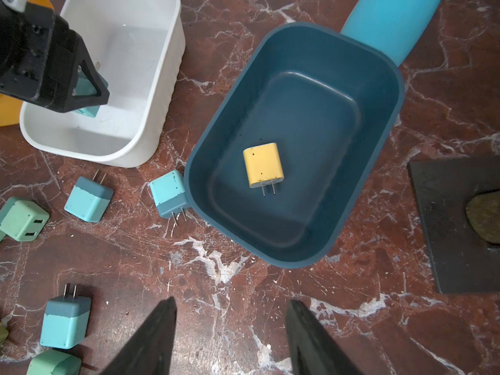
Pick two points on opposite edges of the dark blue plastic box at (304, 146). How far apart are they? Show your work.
Actual size ≈ 16.4 cm
Endpoints: (222, 104), (366, 178)
Size in the image = √((366 - 222)² + (178 - 104)²) = 162 px
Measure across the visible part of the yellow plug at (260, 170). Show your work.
Actual size ≈ 4.2 cm
Endpoints: (247, 174), (281, 166)
Size in the image = √((281 - 247)² + (174 - 166)²) = 35 px
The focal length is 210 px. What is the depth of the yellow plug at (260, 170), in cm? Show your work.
Distance = focal length · actual size / size in the image = 210 · 4.2 / 35 = 25.2 cm
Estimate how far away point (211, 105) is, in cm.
31.0
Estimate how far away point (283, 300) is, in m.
0.250
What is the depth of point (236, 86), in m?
0.237
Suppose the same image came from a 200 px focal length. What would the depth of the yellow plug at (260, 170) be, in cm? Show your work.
Distance = focal length · actual size / size in the image = 200 · 4.2 / 35 = 24.0 cm
